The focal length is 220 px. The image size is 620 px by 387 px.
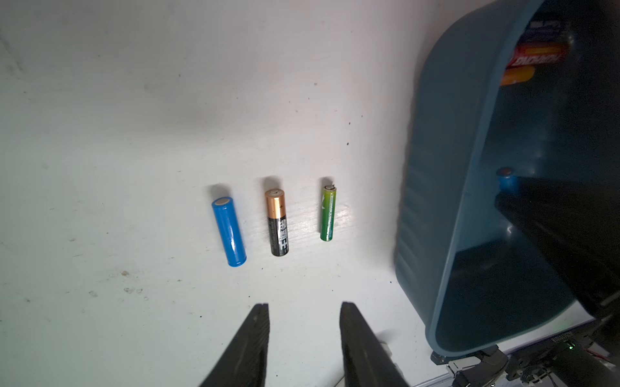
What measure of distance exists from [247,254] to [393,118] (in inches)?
5.79

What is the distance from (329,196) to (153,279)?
0.14m

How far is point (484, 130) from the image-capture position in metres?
0.10

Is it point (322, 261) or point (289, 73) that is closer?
point (289, 73)

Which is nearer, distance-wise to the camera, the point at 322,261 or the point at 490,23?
the point at 490,23

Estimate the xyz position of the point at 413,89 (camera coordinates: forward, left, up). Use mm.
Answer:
(151, -74, 67)

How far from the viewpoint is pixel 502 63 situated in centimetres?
9.0

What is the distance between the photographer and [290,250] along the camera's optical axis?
0.18 meters

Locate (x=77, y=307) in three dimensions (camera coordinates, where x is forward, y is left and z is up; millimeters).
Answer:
(157, 167, -79)

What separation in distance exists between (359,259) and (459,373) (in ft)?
0.77

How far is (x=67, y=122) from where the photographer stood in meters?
0.12

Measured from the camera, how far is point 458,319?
0.691ft

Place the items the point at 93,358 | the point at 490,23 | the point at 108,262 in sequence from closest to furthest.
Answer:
the point at 490,23, the point at 108,262, the point at 93,358

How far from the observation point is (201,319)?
18.8 centimetres

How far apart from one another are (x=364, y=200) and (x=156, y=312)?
188 millimetres

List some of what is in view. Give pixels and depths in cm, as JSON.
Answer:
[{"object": "blue battery", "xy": [228, 231], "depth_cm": 14.7}, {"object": "black-and-copper battery", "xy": [278, 223], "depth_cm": 15.3}, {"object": "slim green battery", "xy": [327, 214], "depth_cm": 16.5}]

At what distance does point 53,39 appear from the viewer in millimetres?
103

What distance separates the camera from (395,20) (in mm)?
132
